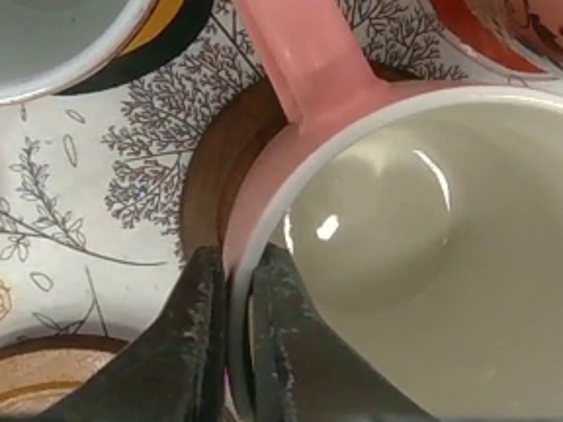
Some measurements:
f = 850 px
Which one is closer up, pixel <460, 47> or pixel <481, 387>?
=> pixel <481, 387>
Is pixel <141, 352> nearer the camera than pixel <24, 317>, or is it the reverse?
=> pixel <141, 352>
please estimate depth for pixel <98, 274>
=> 24.3 cm
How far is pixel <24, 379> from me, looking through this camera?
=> 23.7 cm
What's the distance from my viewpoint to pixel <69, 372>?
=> 23.7 cm
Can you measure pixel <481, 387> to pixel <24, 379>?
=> 12.9 cm
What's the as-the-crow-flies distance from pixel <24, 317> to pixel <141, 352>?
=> 16.0 cm
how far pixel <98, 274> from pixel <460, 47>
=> 12.1 cm
